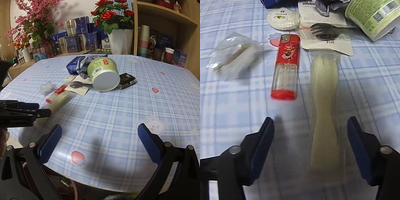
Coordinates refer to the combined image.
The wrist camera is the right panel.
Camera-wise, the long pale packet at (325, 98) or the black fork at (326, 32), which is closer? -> The long pale packet.
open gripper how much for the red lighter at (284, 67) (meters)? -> 0.025 metres.
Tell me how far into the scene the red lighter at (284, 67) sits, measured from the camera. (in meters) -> 0.157 metres.
